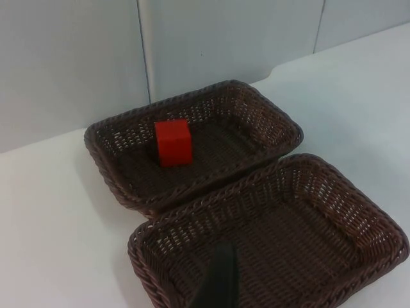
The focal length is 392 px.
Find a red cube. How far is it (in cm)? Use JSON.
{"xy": [174, 142], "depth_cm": 57.0}
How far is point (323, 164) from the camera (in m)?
0.541
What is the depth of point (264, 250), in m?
0.503
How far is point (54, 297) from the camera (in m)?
0.470
